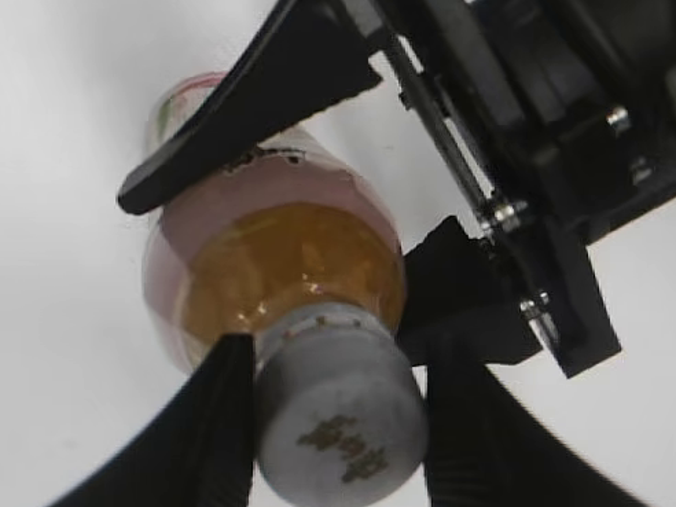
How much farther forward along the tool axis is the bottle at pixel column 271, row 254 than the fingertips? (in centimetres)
2.6 centimetres in the pointing direction.
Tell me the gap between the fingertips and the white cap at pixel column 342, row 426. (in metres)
0.015 metres.
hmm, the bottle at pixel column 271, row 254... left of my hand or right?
Easy: left.
